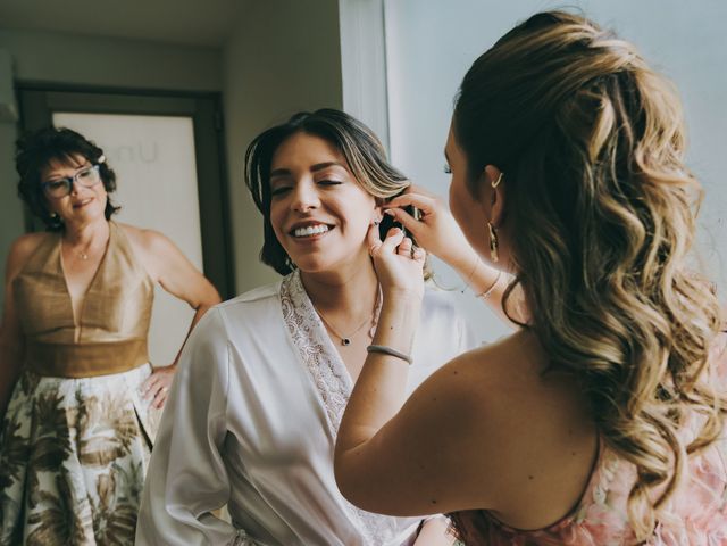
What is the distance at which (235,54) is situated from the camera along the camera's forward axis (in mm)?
2730

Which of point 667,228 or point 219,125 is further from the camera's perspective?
point 219,125

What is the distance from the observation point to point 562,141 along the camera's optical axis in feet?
1.64

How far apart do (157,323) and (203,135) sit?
1.10m

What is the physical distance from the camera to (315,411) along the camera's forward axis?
92 cm

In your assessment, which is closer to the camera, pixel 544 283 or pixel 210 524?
pixel 544 283

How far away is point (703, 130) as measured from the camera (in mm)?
840

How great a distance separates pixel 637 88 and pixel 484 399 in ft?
1.08

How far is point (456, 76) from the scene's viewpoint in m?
1.38

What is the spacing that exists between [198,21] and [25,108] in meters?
0.97

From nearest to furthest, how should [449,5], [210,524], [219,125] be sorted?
[210,524] < [449,5] < [219,125]

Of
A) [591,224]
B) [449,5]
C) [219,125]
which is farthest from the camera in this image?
[219,125]

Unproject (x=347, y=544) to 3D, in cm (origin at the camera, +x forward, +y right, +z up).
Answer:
(90, -3, -46)

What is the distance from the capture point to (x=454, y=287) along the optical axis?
1.45 meters

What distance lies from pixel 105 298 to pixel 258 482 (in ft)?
2.87

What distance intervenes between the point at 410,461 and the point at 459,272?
0.54 meters

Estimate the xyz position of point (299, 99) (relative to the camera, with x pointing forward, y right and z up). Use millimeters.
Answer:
(1937, -235, 635)

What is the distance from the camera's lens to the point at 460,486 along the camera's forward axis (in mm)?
533

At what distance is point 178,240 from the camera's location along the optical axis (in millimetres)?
3012

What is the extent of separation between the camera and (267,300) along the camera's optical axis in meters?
1.03

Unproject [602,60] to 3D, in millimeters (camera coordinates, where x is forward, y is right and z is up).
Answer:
(501, 227, 201)

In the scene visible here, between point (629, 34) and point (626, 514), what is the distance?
826 mm

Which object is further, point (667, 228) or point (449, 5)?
point (449, 5)
